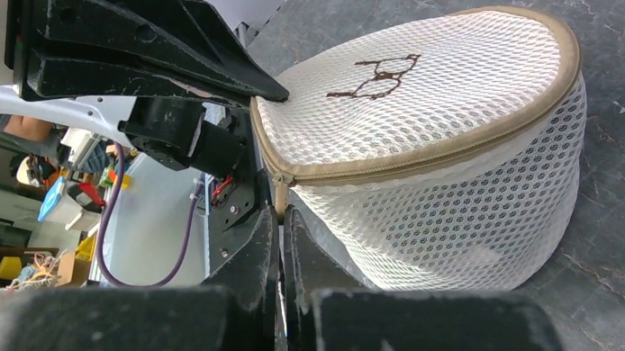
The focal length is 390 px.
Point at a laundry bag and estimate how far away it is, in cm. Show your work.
Location: (420, 139)
Edge pixels: (275, 194), (584, 129)
Apparent span = √((584 − 275)² + (194 − 129)²) = 316 px
True span ≈ 13.6 cm
Depth = focal length × true span / apparent span = 390 × 13.6 / 316 = 16.8 cm
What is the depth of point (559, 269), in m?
0.215
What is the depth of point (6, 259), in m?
4.336
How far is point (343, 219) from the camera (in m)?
0.180
